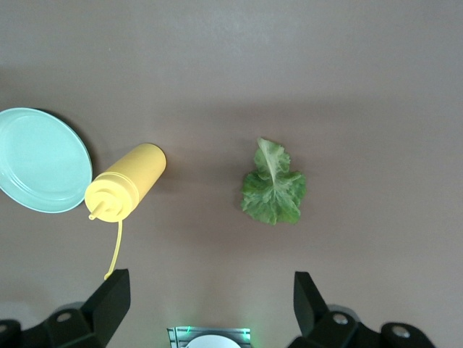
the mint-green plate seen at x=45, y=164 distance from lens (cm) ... 52.0
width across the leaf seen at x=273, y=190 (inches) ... 4.3
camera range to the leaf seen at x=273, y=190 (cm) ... 49.2
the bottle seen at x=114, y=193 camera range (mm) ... 348
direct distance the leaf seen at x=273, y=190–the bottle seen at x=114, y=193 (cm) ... 26.2
